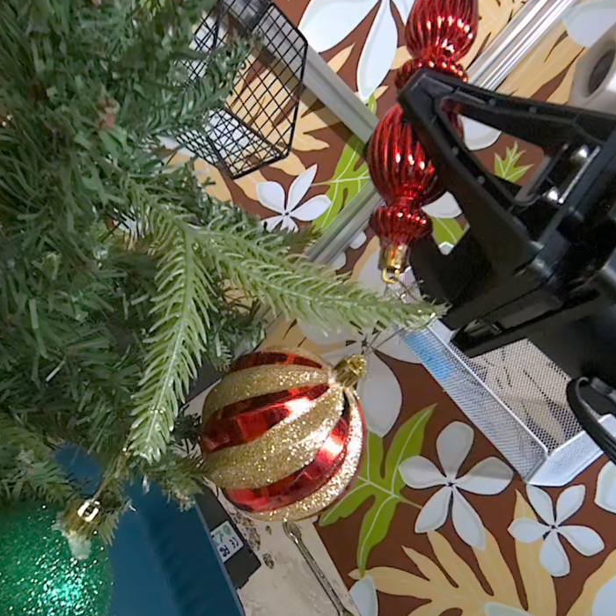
Q: If the aim is to nudge the green glitter ball at (23, 598) so it ends up nearer the red-and-gold ball at (281, 412), should the gripper contact the green glitter ball at (23, 598) on its left or right side from the camera's perspective?
A) left
B) right
A: A
Q: From the viewpoint of someone looking back toward the camera, is the green glitter ball at (23, 598) right of the red-and-gold ball at (281, 412)?
A) no
B) yes
A: B
Q: If the photo were a map with north at the top, would the red-and-gold ball at (281, 412) be north of the green glitter ball at (23, 598)?
A) yes
B) no
A: A
Q: If y grows downward from the top of the photo, does the green glitter ball at (23, 598) have a bigger y than the red-and-gold ball at (281, 412)?
A) no
B) yes
A: B
